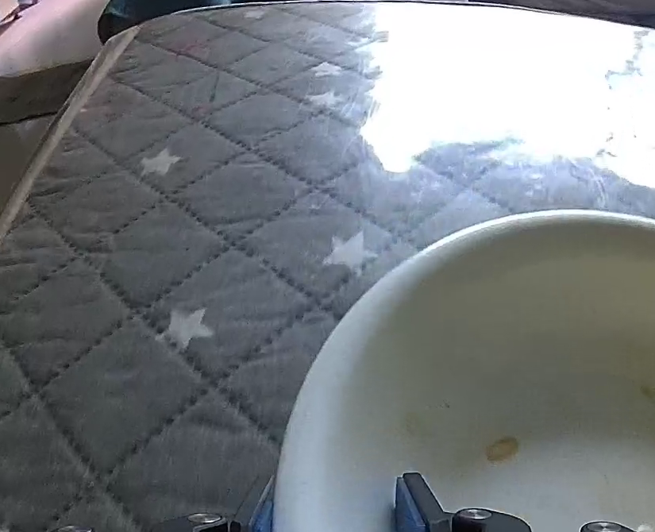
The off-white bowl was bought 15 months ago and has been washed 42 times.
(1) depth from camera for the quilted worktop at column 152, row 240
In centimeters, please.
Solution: About 26.8 cm
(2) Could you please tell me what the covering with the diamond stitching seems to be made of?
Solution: It seems to be made of quilted fabric, possibly under a clear, shiny plastic layer.
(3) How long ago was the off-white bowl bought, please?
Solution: 15 months ago
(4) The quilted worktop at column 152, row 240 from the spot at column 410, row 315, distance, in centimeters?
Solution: About 14.5 cm
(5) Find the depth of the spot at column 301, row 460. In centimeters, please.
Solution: About 13.5 cm
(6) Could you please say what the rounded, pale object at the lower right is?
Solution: It looks like a bowl or basin, seen partly in view.
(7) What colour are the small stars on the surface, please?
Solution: White or pale grey
